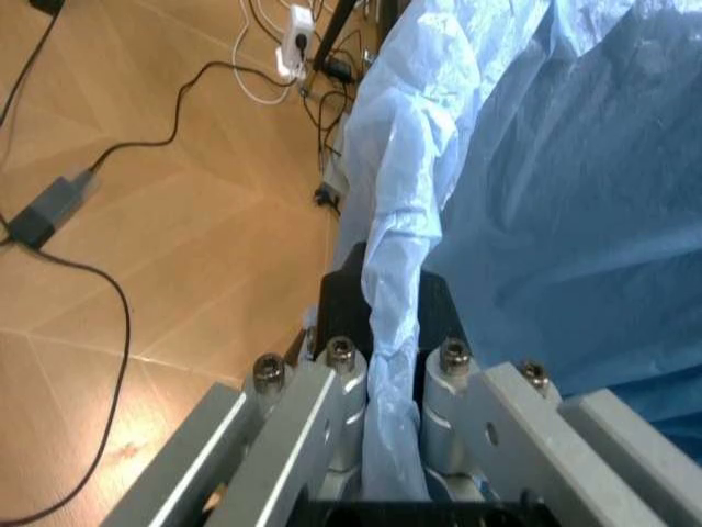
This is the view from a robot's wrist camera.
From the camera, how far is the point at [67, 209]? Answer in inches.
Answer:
The point at [67, 209] lies at roughly 30.3 inches from the camera.
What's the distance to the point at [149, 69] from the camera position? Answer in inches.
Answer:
The image puts the point at [149, 69] at a depth of 39.3 inches.
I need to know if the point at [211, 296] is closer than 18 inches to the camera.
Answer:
No
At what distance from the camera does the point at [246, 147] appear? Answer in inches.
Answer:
The depth at the point at [246, 147] is 41.3 inches.
